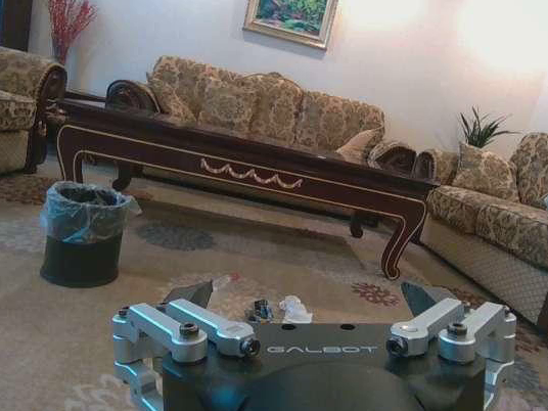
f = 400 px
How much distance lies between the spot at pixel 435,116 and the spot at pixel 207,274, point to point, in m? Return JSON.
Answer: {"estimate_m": 3.20}
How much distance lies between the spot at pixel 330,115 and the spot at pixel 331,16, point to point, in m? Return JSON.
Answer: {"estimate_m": 0.96}
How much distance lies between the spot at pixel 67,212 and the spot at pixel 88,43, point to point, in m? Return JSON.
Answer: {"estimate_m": 3.02}
